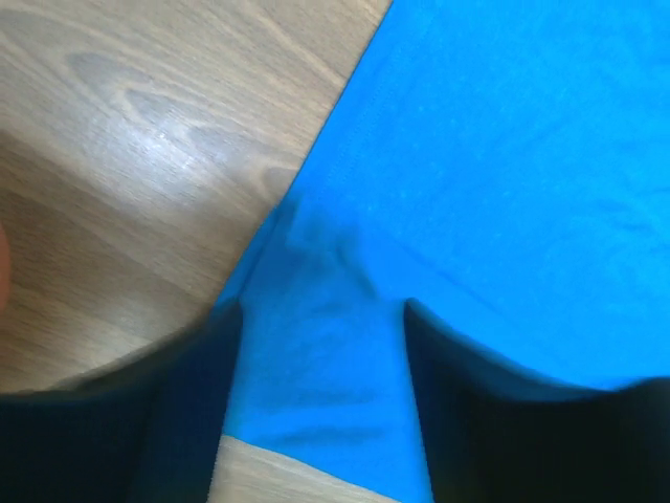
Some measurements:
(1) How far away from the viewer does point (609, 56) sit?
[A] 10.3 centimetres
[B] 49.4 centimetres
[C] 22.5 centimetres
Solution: [C]
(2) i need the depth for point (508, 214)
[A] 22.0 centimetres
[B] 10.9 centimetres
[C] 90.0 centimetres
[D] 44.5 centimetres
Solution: [A]
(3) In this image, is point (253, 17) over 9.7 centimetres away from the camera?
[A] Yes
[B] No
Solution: [A]
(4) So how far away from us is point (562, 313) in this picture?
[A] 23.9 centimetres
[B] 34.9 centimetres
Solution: [A]
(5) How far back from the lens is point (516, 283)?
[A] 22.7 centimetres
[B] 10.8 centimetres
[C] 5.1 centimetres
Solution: [A]
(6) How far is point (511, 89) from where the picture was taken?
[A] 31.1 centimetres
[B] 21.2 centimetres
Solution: [B]
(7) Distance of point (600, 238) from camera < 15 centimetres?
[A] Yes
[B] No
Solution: [B]
